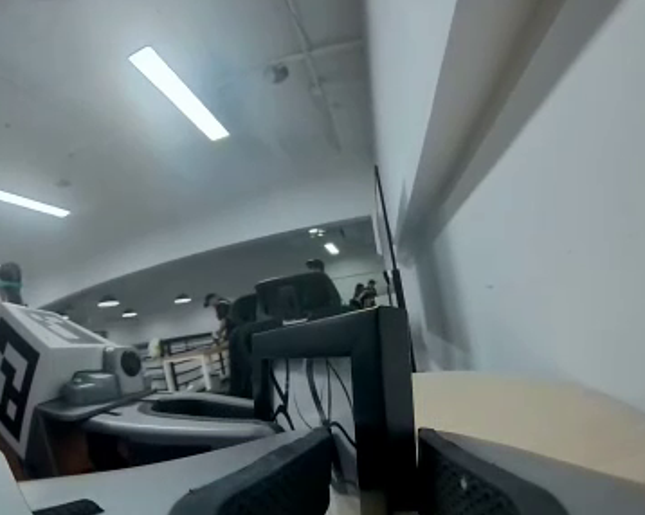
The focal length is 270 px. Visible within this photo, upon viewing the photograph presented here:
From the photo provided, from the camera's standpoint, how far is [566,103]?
0.319m

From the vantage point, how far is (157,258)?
3789 millimetres

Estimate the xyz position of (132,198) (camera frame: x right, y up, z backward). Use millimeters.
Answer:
(-2702, 889, -3570)

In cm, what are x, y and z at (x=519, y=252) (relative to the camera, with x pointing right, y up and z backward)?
(49.0, 2.5, -57.9)

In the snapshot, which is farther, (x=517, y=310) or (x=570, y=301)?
(x=517, y=310)

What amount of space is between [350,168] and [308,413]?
11.158ft

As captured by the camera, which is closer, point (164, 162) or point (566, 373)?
point (566, 373)

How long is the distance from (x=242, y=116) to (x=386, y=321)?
9.888 ft

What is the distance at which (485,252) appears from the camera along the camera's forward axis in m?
0.804

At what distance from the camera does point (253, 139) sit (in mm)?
2966

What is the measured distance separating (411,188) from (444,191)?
6.38 inches

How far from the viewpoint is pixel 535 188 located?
470 millimetres

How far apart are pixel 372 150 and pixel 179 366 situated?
12.970 ft

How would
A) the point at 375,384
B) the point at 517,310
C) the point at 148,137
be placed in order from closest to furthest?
the point at 375,384 → the point at 517,310 → the point at 148,137

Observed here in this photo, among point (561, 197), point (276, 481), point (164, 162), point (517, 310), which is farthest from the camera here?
point (164, 162)

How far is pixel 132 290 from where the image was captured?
4837 mm

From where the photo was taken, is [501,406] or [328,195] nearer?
[501,406]

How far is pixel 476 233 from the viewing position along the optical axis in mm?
857

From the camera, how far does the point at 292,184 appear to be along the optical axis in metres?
3.431

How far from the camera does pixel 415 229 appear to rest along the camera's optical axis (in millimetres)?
1762

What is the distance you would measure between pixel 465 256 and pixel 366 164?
98.87 inches

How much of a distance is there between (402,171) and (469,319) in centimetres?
78.9

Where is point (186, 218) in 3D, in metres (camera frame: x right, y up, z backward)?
(-1.916, 0.574, -3.736)
